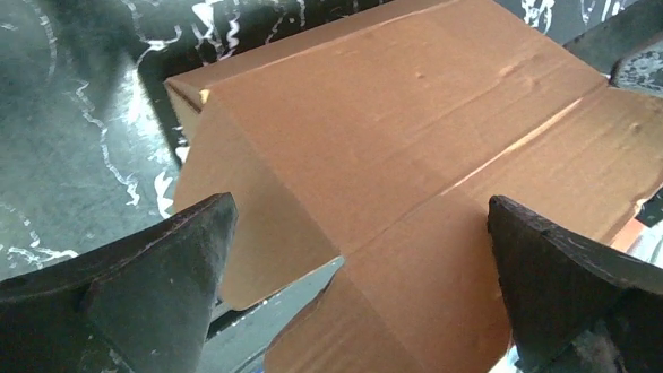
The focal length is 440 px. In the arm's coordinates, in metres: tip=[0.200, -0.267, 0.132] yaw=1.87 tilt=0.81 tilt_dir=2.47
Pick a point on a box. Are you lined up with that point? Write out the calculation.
Box: pixel (363, 137)
Where the gripper would land if lowered vertically: (358, 201)
Gap right in the picture ≈ 0.017 m
Gap up in the picture ≈ 0.014 m
Picture right, in the arm's axes = (cos(yaw), sin(yaw)) = (cos(1.87), sin(1.87)) = (-0.295, 0.956)
Picture up, in the arm's axes = (-sin(yaw), cos(yaw)) = (-0.956, -0.295)
Move = gap right * picture right + gap up * picture up = 0.017 * (-0.295, 0.956) + 0.014 * (-0.956, -0.295) = (-0.018, 0.012) m
Target = tip + move = (0.200, -0.267) + (-0.018, 0.012) = (0.182, -0.255) m
Distance to move = sqrt((-0.018)^2 + 0.012^2) = 0.022 m
Lined up (within 0.02 m)? 0.022 >= 0.02, so no
